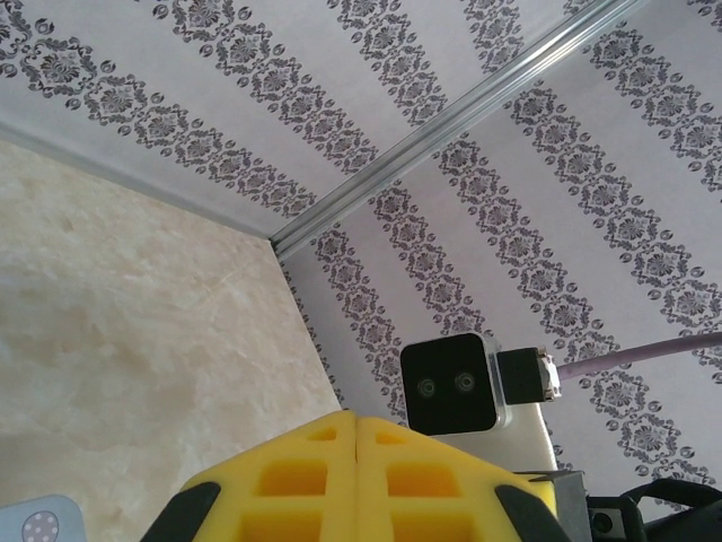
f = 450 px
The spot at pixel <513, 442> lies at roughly 18 cm from the camera.
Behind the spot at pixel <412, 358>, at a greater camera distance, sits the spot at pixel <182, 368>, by 24 cm.
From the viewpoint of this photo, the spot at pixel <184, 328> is 47 cm away.
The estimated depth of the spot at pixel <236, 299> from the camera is 58 cm.
